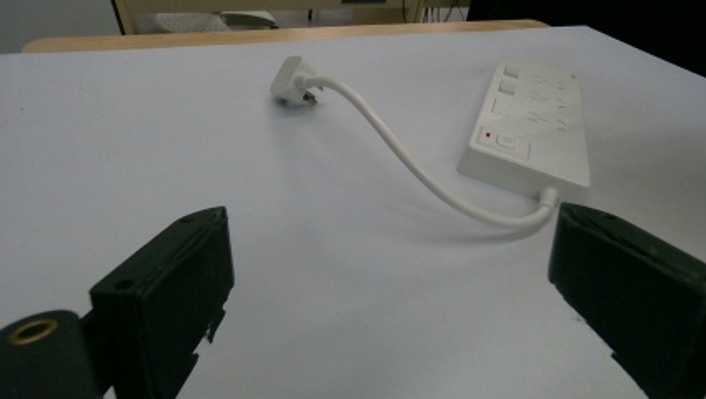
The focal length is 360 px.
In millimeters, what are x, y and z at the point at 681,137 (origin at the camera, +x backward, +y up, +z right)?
(-359, 63, 329)

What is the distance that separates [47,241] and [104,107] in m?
0.136

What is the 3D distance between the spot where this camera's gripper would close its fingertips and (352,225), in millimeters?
108

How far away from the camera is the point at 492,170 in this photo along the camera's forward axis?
0.849ft

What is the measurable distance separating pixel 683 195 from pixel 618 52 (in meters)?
0.360

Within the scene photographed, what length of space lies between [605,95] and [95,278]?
1.656 feet

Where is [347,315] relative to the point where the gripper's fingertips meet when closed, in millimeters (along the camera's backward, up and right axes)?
(-64, -49, -13)

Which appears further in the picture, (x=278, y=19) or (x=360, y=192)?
(x=278, y=19)

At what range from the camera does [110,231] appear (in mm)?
196

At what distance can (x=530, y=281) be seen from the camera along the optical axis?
20.5 centimetres

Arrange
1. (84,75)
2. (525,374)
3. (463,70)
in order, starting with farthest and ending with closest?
(463,70) → (84,75) → (525,374)

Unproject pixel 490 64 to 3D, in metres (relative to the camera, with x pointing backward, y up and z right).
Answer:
(-0.438, 0.166, 0.167)

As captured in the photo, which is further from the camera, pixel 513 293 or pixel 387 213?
pixel 387 213

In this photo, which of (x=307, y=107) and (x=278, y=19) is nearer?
(x=307, y=107)

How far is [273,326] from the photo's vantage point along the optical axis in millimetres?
169

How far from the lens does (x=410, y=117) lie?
0.324 meters

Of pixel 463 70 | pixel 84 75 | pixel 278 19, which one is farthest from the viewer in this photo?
pixel 278 19

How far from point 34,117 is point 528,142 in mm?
361

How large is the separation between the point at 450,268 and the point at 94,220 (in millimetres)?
202

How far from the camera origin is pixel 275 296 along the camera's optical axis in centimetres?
18.0

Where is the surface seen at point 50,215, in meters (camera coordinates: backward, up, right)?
(-0.198, -0.009, -0.167)

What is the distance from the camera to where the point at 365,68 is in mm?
385

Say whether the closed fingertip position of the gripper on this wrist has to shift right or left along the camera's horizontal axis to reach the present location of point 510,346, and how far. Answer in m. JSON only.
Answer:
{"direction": "right", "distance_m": 0.067}

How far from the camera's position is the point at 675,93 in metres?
0.441

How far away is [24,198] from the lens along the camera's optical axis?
0.204m

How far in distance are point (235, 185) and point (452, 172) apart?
6.11 inches

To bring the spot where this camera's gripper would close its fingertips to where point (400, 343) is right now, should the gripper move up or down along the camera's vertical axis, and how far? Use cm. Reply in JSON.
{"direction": "down", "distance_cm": 6.0}
